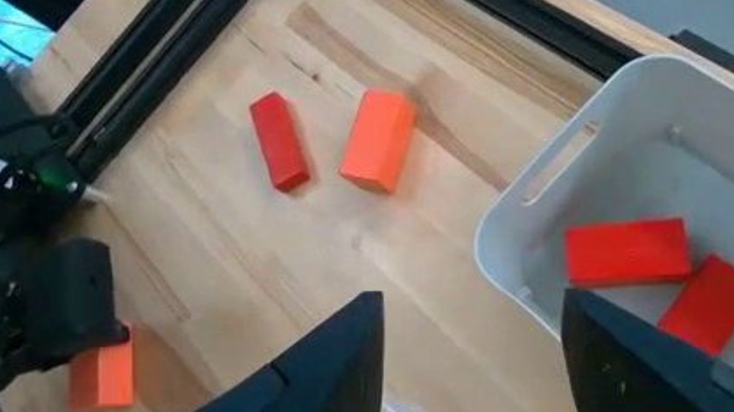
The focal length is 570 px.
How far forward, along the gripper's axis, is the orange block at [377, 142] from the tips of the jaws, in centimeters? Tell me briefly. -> Still 26.8 cm.
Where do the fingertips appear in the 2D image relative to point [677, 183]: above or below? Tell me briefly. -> In the 2D image, the fingertips are below point [677, 183].
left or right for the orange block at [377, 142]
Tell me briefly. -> Left.
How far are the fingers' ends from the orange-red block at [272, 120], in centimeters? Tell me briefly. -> Looks like 34.9 cm.
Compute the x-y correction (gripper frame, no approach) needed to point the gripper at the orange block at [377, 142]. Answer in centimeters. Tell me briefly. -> Shift 4.2 cm left and 3.0 cm down.
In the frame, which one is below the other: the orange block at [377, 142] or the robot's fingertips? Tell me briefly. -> In the frame, the robot's fingertips are below the orange block at [377, 142].
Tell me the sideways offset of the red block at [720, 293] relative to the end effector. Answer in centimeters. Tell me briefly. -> That's 13.9 cm right.
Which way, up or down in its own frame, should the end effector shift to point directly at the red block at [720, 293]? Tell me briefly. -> It's down in the gripper's frame.
